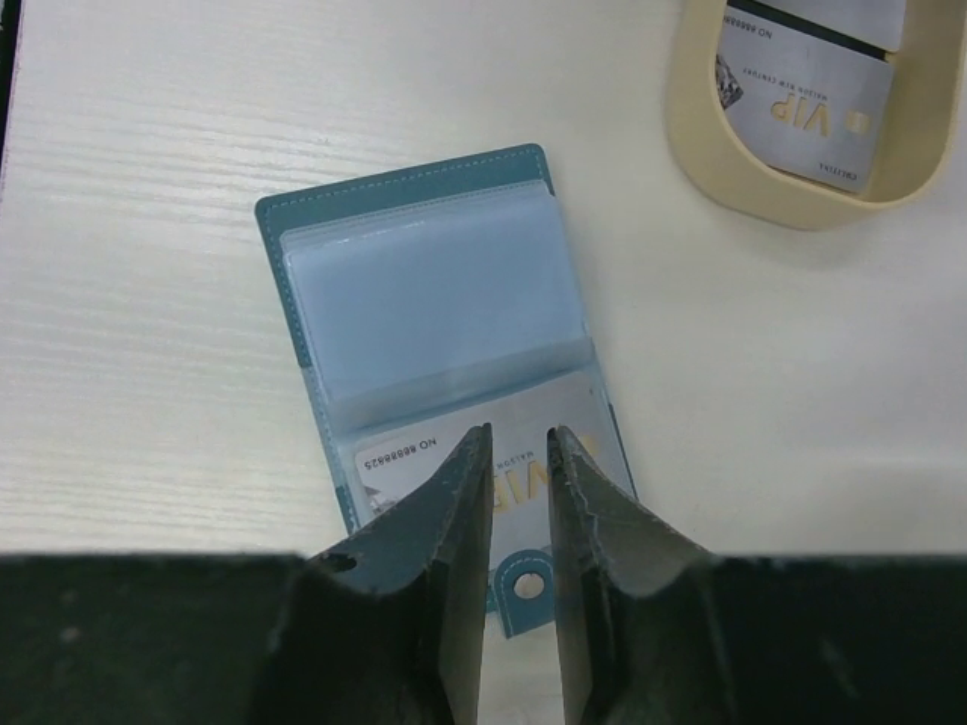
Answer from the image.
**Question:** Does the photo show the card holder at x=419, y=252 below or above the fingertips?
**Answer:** In the photo, the card holder at x=419, y=252 is above the fingertips.

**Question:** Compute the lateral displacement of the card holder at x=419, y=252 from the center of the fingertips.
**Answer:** Just about 3.5cm to the left.

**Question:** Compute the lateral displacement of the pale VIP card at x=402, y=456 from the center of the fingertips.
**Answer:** Just about 4.0cm to the left.

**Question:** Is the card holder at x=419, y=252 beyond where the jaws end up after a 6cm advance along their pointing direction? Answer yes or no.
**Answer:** Yes

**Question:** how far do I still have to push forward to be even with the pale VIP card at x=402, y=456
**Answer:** Estimated 3.3cm.

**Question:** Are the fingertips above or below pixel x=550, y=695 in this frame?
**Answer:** The fingertips appear above pixel x=550, y=695 in the frame.

